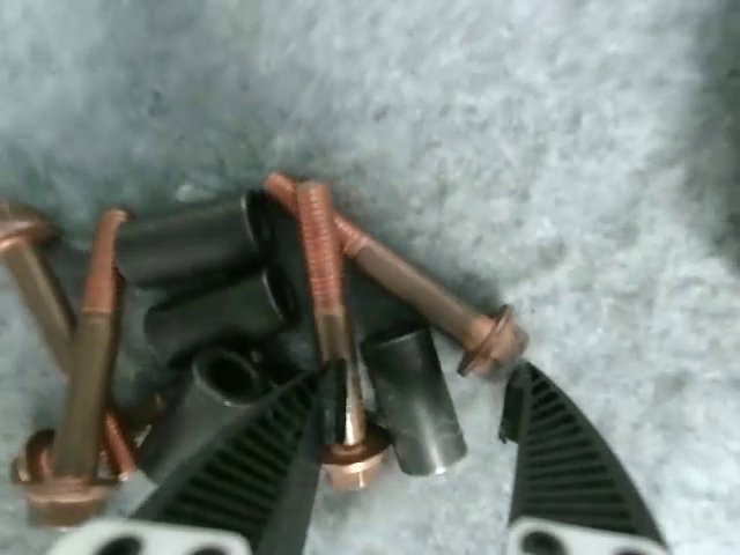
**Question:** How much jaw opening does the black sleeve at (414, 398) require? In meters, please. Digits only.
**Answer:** 0.019

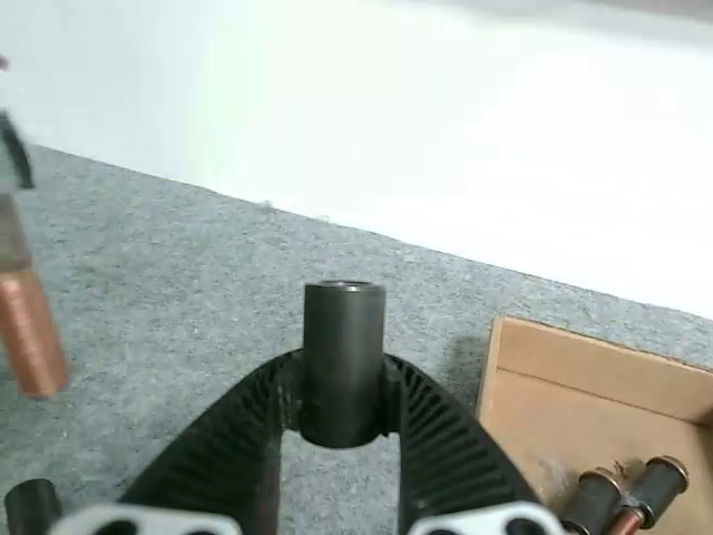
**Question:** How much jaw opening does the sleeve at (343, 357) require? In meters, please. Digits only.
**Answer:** 0.020

